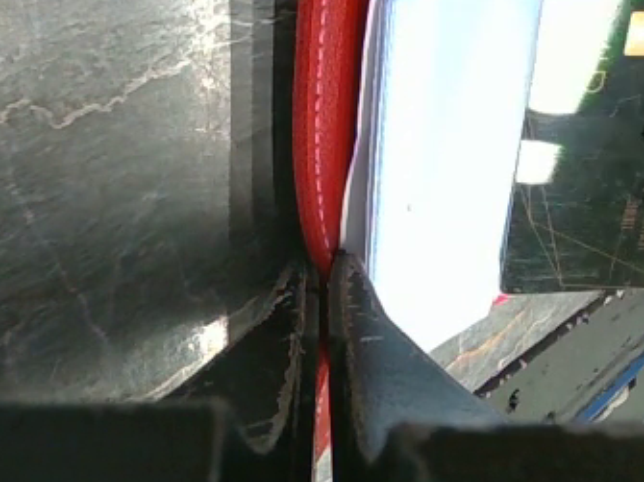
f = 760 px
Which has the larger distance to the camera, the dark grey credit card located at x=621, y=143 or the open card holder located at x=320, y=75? dark grey credit card
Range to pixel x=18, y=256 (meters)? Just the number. 0.107
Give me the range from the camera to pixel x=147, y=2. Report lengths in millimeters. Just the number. 105
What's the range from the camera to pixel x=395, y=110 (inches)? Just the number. 5.2
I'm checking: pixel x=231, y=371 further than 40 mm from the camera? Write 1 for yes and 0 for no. 1
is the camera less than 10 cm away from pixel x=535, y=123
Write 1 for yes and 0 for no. 0
